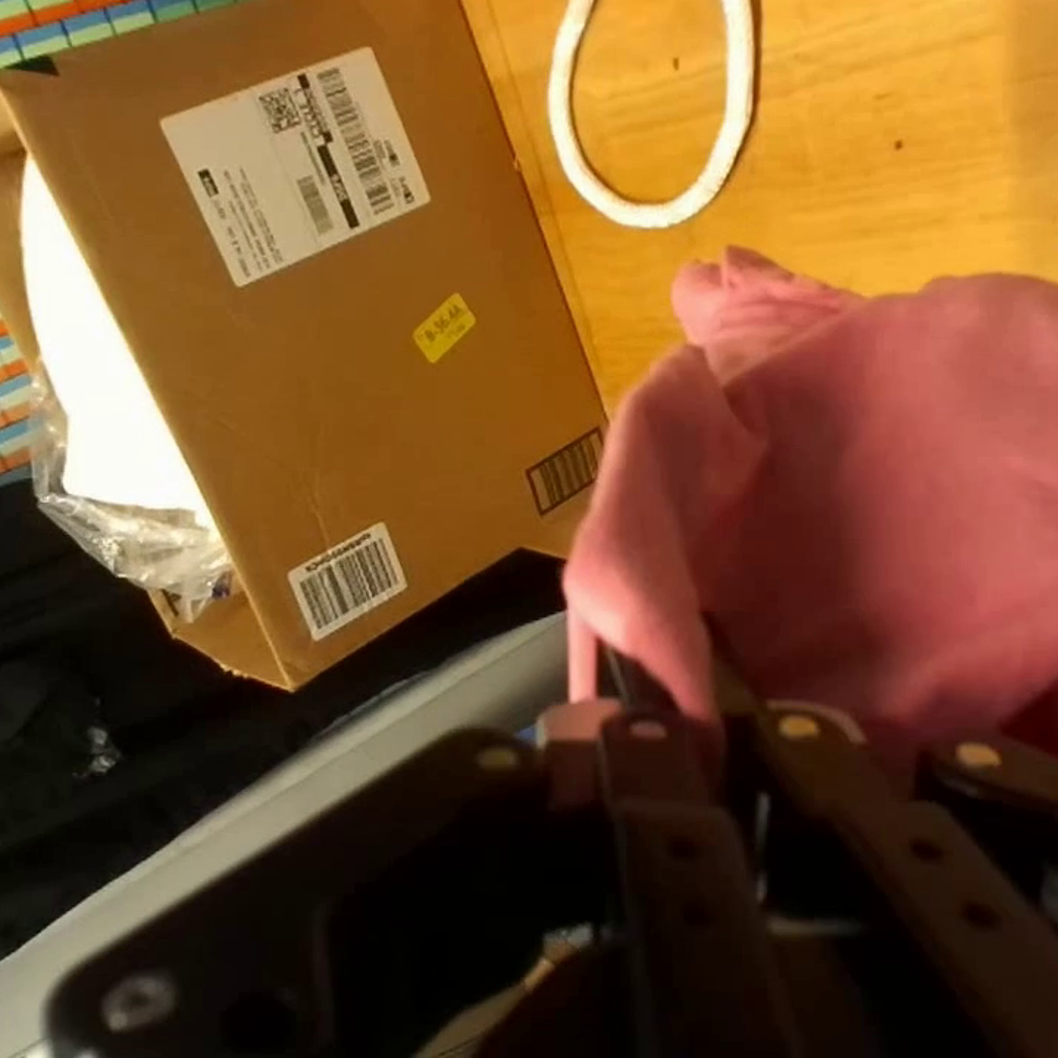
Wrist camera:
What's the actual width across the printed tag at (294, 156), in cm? I'd say 10.1 cm.
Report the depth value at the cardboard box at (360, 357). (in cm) The depth is 68.8 cm.
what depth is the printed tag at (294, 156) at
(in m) Roughly 0.655 m.
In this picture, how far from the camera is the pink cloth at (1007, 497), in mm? Somewhere near 170 mm.
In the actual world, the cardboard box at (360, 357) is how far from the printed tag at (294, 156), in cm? ~12.7 cm
